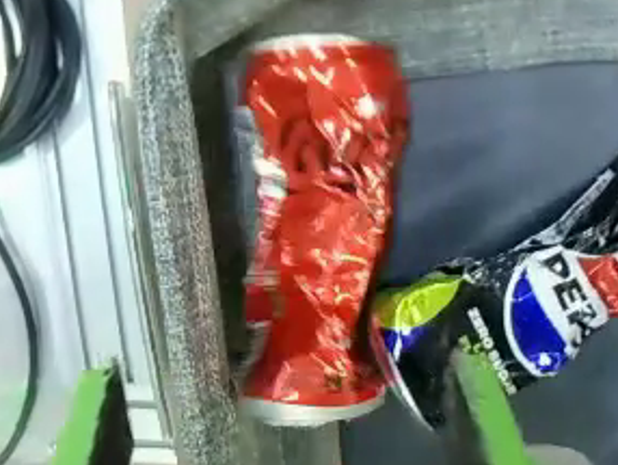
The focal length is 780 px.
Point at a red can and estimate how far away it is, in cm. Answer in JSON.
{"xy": [312, 228], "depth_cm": 24.3}
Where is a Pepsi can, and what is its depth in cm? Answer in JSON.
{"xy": [578, 284], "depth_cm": 23.8}
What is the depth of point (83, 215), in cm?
49.5
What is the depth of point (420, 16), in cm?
27.3
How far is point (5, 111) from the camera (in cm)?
47.1
